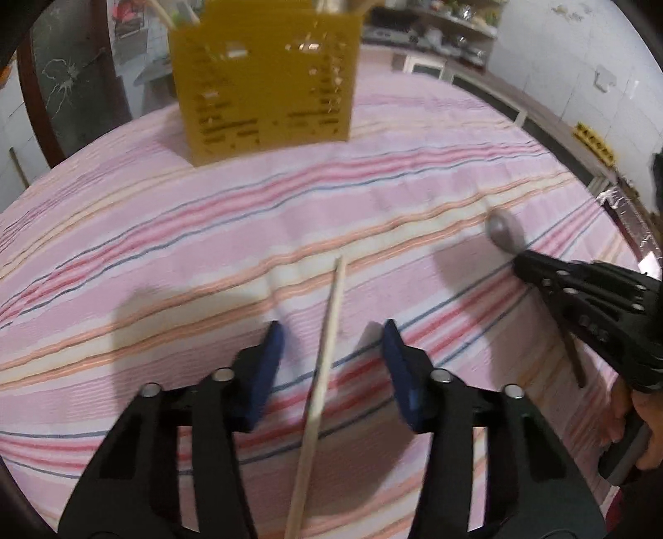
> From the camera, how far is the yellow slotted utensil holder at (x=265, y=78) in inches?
6.2 in.
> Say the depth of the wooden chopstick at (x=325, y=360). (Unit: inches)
4.6 in.
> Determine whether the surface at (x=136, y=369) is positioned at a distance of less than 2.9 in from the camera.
No.
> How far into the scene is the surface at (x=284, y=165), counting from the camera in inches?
7.7 in.
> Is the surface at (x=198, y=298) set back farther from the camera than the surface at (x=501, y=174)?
No.
